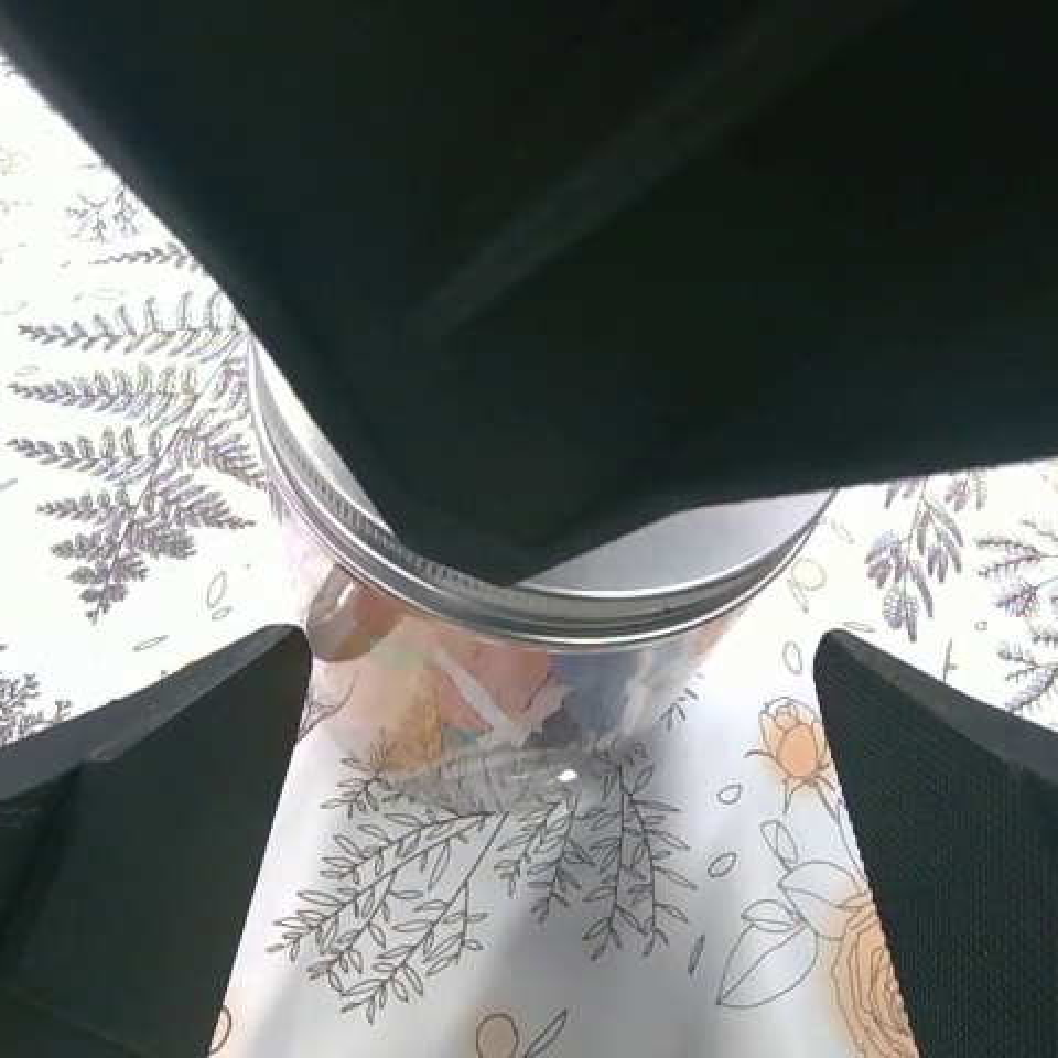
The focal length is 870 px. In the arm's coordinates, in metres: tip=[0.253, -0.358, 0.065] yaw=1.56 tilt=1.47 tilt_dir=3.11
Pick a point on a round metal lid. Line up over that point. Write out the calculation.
Round metal lid: at (657, 583)
Going straight down, the gripper lands at: (515, 740)
Error right in the picture ~ 0.004 m
Error up in the picture ~ -0.014 m, ignoring height (the point only appears above the landing spot because of the viewpoint)
Picture right, in the arm's axes = (cos(yaw), sin(yaw)) = (cos(1.56), sin(1.56)) = (0.011, 1.000)
Picture up, in the arm's axes = (-sin(yaw), cos(yaw)) = (-1.000, 0.011)
Move = error right * picture right + error up * picture up = 0.004 * (0.011, 1.000) + (-0.014) * (-1.000, 0.011) = (0.014, 0.004) m
Target = tip + move = (0.253, -0.358) + (0.014, 0.004) = (0.267, -0.354) m
Length of the move = sqrt(0.014**2 + 0.004**2) = 0.015 m
Lined up already (within 0.02 m)? 0.015 < 0.02, so yes
